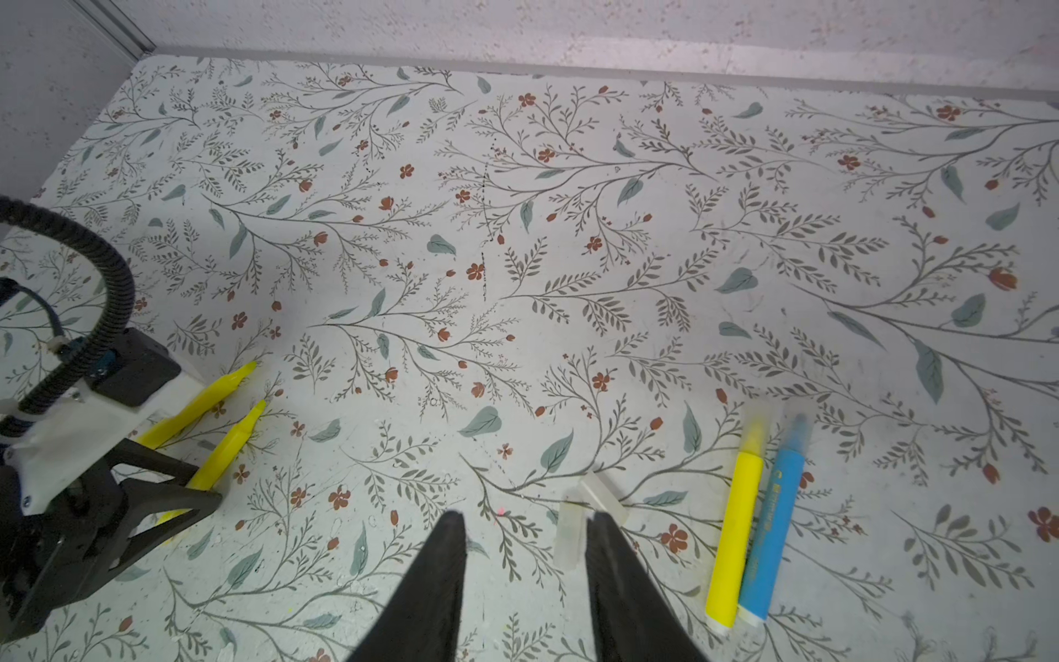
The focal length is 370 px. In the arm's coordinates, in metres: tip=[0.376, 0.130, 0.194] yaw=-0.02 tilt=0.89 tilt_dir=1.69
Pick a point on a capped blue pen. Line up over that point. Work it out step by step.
Capped blue pen: pixel (771, 527)
Going straight down, the gripper lands at: (570, 513)
Gap right in the image ≈ 0.124 m
Gap up in the image ≈ -0.006 m
Image right, in the arm's axes = (cos(yaw), sin(yaw)) = (cos(-0.02), sin(-0.02)) = (1.000, -0.020)
Image up, in the arm's axes = (-sin(yaw), cos(yaw)) = (0.020, 1.000)
Move = gap right * image right + gap up * image up = 0.124 * (1.000, -0.020) + (-0.006) * (0.020, 1.000) = (0.124, -0.008) m
Goal = tip + move = (0.376, 0.130) + (0.124, -0.008) = (0.500, 0.122) m
Distance to move = sqrt(0.124^2 + (-0.008)^2) = 0.124 m
Already lined up (within 0.02 m)? 0.124 >= 0.02, so no
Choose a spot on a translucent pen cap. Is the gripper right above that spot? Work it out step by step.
Translucent pen cap: pixel (570, 535)
Going straight down, the gripper lands at: (570, 513)
Gap right in the image ≈ -0.001 m
Gap up in the image ≈ -0.012 m
Image right, in the arm's axes = (cos(yaw), sin(yaw)) = (cos(-0.02), sin(-0.02)) = (1.000, -0.020)
Image up, in the arm's axes = (-sin(yaw), cos(yaw)) = (0.020, 1.000)
Move = gap right * image right + gap up * image up = -0.001 * (1.000, -0.020) + (-0.012) * (0.020, 1.000) = (-0.001, -0.012) m
Goal = tip + move = (0.376, 0.130) + (-0.001, -0.012) = (0.375, 0.118) m
Distance to move = sqrt((-0.001)^2 + (-0.012)^2) = 0.012 m
Lined up (within 0.02 m)? 0.012 < 0.02, so yes
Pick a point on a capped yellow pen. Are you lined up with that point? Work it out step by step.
Capped yellow pen: pixel (737, 527)
Going straight down, the gripper lands at: (570, 513)
Gap right in the image ≈ 0.104 m
Gap up in the image ≈ -0.006 m
Image right, in the arm's axes = (cos(yaw), sin(yaw)) = (cos(-0.02), sin(-0.02)) = (1.000, -0.020)
Image up, in the arm's axes = (-sin(yaw), cos(yaw)) = (0.020, 1.000)
Move = gap right * image right + gap up * image up = 0.104 * (1.000, -0.020) + (-0.006) * (0.020, 1.000) = (0.104, -0.008) m
Goal = tip + move = (0.376, 0.130) + (0.104, -0.008) = (0.480, 0.122) m
Distance to move = sqrt(0.104^2 + (-0.008)^2) = 0.104 m
Lined up (within 0.02 m)? 0.104 >= 0.02, so no
